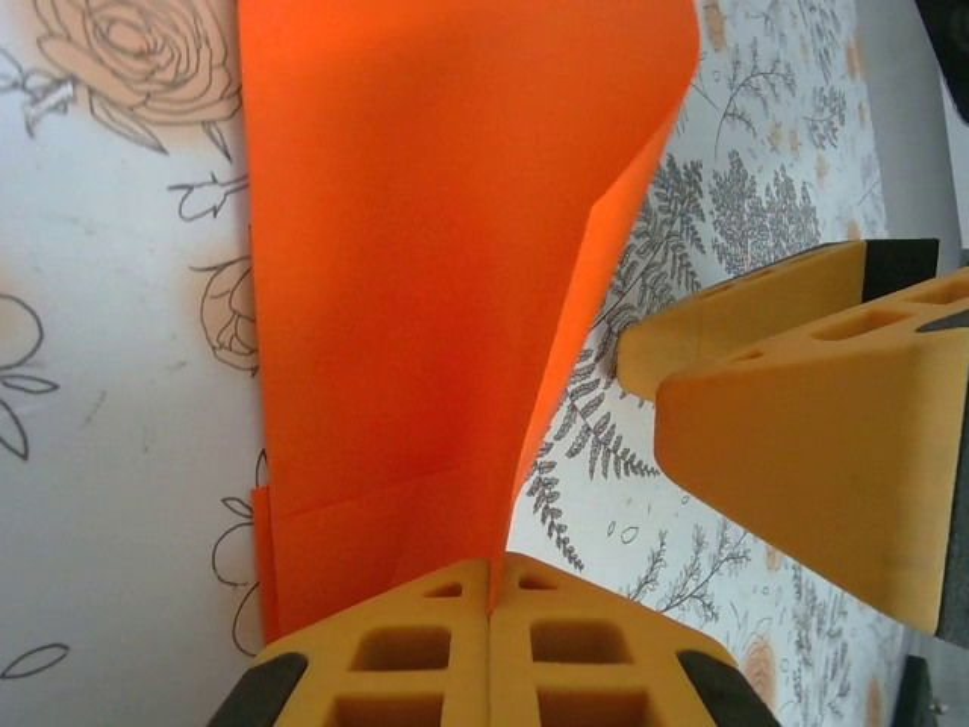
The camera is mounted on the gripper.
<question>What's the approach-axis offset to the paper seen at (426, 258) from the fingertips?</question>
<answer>~0.031 m</answer>
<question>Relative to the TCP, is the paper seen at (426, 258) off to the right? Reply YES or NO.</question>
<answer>NO</answer>
